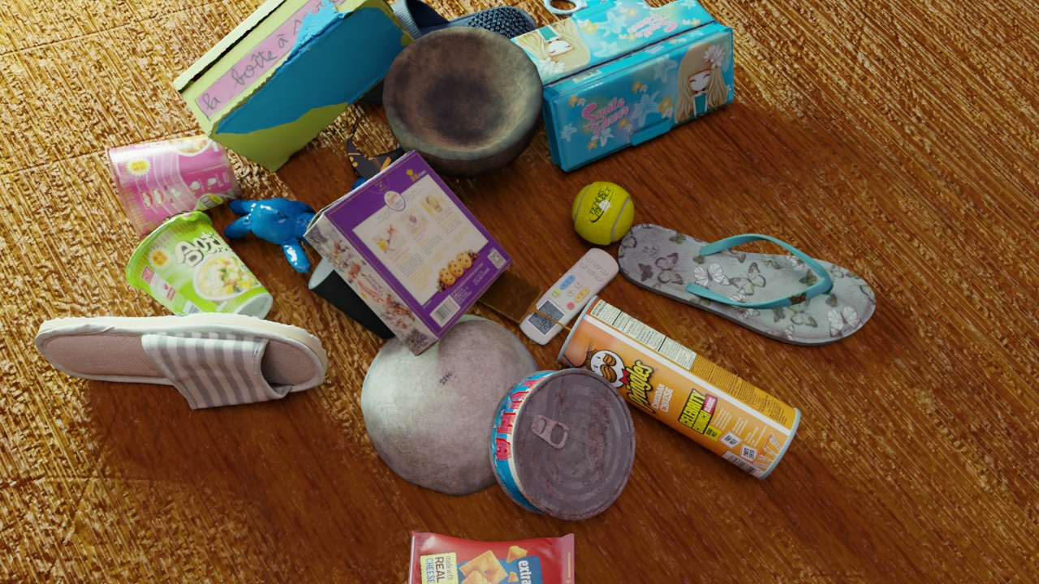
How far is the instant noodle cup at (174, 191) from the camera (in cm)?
77.2
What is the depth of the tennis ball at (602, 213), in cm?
78.0
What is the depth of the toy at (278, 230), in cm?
76.8
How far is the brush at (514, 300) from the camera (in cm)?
75.3
